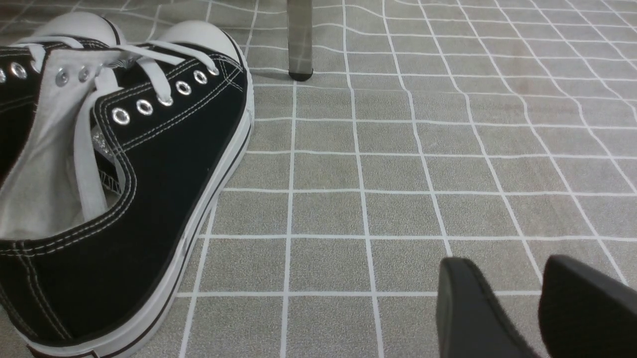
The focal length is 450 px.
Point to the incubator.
I can't tell, because I don't see any incubator.
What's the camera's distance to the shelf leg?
414 millimeters or so.
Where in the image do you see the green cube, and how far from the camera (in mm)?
I don't see any green cube in this image.
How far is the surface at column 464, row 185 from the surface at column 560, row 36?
roughly 297 millimeters
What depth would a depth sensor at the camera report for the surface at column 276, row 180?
325 millimeters from the camera.
